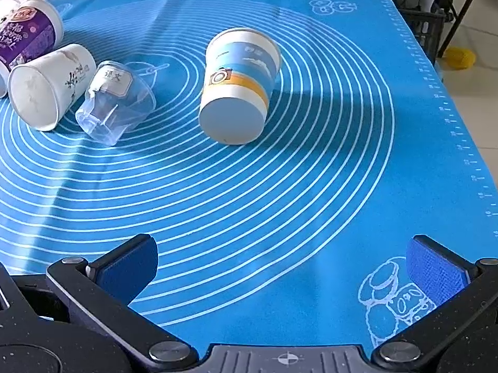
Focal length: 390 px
(1) A point one quarter of the way from the purple cup at (19, 45) toward the cartoon-print cup at (239, 84) lies on which side of the purple cup at (19, 45), right or left?
Options: left | right
Solution: right
(2) Sliding the purple cup at (19, 45) straight sideways out of the frame, which way is the longer trip, right or left?
Options: left | right
Solution: right
(3) If the white paper cup at (51, 84) and the cartoon-print cup at (239, 84) swapped places, which one would move leftward in the picture, the cartoon-print cup at (239, 84) or the white paper cup at (51, 84)?
Options: the white paper cup | the cartoon-print cup
Solution: the cartoon-print cup
